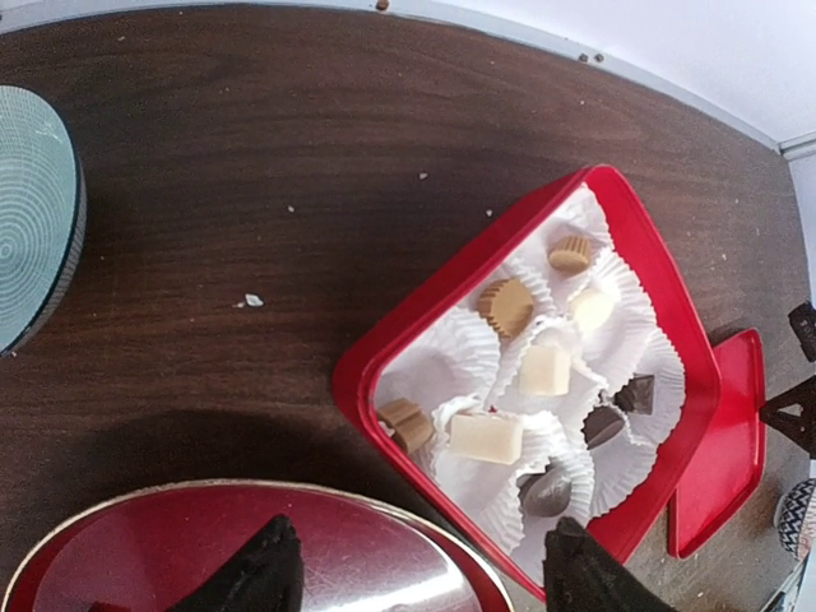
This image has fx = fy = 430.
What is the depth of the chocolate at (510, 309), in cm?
22.3
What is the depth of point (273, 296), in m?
0.193
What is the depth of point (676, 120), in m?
0.334
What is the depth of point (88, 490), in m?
0.152
